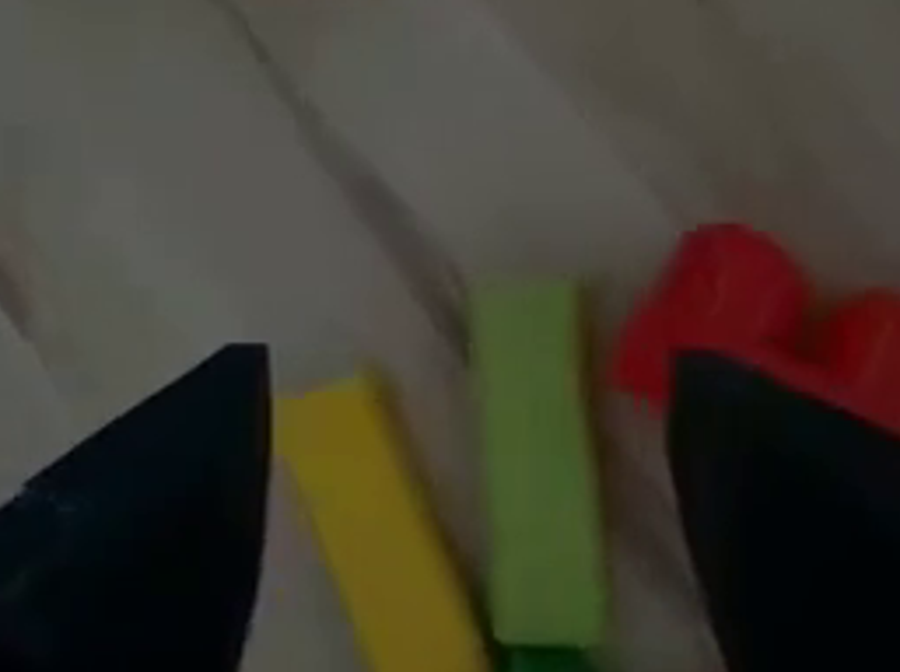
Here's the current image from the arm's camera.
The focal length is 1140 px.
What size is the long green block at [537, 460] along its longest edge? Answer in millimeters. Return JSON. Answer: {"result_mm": 75}
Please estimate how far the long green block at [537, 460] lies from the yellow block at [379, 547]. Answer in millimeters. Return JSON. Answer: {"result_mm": 39}
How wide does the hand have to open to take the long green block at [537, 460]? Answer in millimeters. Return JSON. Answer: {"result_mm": 24}
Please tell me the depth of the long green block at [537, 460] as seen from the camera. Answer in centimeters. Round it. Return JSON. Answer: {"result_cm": 23}
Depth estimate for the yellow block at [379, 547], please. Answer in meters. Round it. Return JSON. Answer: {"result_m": 0.24}
